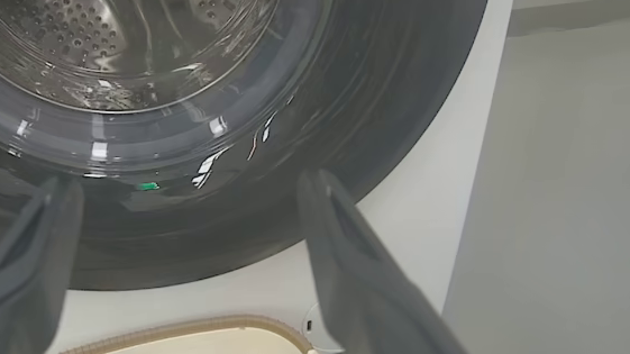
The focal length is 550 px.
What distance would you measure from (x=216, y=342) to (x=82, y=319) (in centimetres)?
12.5

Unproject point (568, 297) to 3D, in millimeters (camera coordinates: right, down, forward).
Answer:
(294, 138, 752)

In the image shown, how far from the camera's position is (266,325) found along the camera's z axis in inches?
21.05

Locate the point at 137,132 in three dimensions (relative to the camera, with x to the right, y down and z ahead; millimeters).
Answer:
(-141, -34, 432)

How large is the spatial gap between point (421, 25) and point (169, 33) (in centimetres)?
18.8

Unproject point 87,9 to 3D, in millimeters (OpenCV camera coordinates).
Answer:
(-171, -125, 390)

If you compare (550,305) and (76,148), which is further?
(550,305)

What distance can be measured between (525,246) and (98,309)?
0.56m

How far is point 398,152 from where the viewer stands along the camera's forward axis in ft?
1.45

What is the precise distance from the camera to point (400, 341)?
3.32 inches

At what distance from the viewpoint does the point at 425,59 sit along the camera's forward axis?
40.2 cm

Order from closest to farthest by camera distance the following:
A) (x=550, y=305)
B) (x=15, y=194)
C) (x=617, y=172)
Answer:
1. (x=15, y=194)
2. (x=550, y=305)
3. (x=617, y=172)

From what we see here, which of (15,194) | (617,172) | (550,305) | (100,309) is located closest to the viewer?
(15,194)

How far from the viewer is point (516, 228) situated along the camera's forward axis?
0.84m

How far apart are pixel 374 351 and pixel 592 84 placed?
48.55 inches

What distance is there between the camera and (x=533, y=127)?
3.469 feet

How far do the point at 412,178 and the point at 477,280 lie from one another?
299 mm

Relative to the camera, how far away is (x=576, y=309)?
0.74m

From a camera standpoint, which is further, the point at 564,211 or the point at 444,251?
the point at 564,211

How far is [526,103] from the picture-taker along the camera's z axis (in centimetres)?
112.0

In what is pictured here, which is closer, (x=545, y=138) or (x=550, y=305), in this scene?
(x=550, y=305)

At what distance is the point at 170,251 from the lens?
435 mm

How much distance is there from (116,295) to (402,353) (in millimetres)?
456
